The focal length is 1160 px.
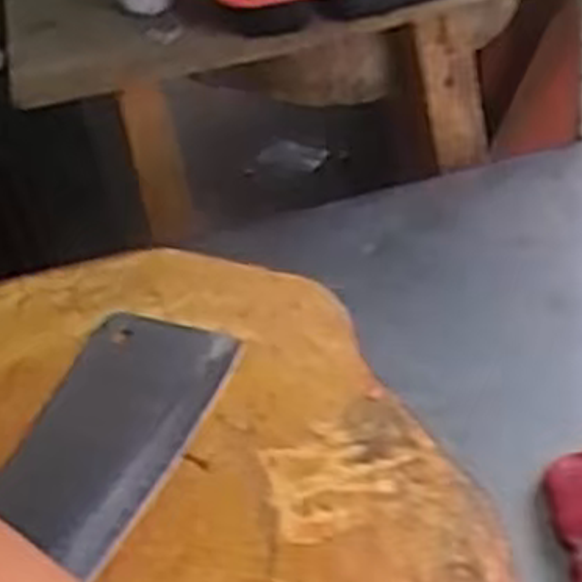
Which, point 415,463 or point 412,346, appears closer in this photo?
point 415,463

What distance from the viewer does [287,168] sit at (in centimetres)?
215.5

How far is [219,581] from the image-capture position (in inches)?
24.77

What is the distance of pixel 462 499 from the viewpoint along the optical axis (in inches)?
25.35

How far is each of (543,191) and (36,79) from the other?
406mm

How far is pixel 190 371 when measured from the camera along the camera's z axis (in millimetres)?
715

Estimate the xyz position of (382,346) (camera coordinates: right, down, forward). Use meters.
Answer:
(0.065, 0.039, 0.828)

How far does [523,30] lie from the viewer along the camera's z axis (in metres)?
1.072

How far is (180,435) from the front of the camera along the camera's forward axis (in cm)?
68.0

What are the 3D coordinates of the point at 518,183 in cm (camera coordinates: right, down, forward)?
(18.4, -8.6, 92.6)

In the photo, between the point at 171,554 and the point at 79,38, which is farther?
the point at 79,38

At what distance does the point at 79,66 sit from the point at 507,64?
45.8 cm

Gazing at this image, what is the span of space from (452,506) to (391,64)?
43.8 centimetres

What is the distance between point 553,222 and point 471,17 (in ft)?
0.586

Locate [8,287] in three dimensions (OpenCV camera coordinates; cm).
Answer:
(-18.7, -0.4, 79.1)

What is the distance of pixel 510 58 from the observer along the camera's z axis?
112.6 cm

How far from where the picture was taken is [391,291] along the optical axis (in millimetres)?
864

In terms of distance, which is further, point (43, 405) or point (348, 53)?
point (348, 53)

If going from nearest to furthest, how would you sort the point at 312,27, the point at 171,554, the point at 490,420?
the point at 171,554, the point at 490,420, the point at 312,27

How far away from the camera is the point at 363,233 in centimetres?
93.6

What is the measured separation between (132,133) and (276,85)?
0.330 metres

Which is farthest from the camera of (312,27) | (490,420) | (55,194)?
(55,194)

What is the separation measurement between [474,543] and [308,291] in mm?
205
